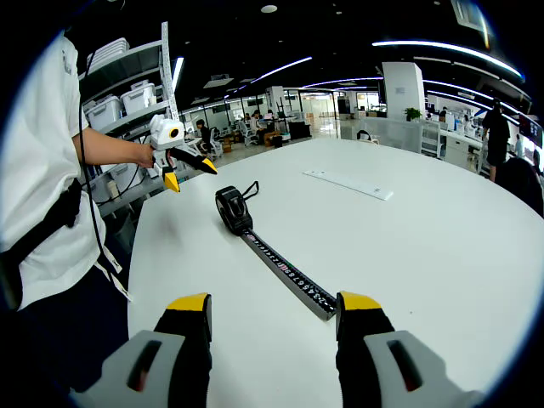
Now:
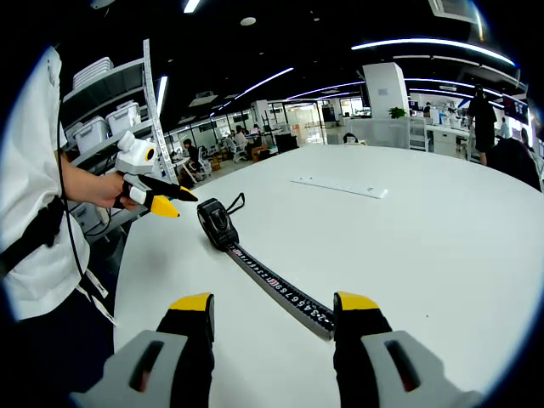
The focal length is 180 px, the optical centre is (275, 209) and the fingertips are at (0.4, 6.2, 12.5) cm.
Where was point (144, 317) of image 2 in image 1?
[158, 294]
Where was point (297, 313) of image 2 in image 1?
[302, 295]
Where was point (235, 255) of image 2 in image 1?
[249, 240]
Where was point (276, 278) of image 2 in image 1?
[286, 263]
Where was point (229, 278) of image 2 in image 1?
[241, 262]
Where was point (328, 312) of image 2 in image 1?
[328, 296]
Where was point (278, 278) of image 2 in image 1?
[287, 263]
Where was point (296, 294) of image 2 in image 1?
[302, 279]
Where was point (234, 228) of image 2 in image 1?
[249, 214]
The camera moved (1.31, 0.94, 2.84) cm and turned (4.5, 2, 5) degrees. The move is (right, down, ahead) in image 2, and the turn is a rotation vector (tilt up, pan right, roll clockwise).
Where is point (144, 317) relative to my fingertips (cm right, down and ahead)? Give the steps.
In image 1: (158, 294)
Lens distortion: too large to triangulate
Estimated depth: about 18.5 cm
Right of the camera: about -20.2 cm
Down from the camera: about 16.7 cm
From the fingertips = (right, down, depth) - fingertips = (-20.2, 16.7, 18.5) - (0.4, 6.2, 12.5) = (-20.6, 10.5, 6.0) cm
Is that point where the fingertips would close? no
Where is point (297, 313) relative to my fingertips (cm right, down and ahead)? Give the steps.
In image 1: (302, 295)
Lens distortion: too large to triangulate
Estimated depth: about 16.8 cm
Right of the camera: about 2.3 cm
Down from the camera: about 11.0 cm
From the fingertips = (right, down, depth) - fingertips = (2.3, 11.0, 16.8) - (0.4, 6.2, 12.5) = (1.9, 4.8, 4.3) cm
Is that point where the fingertips would close? no
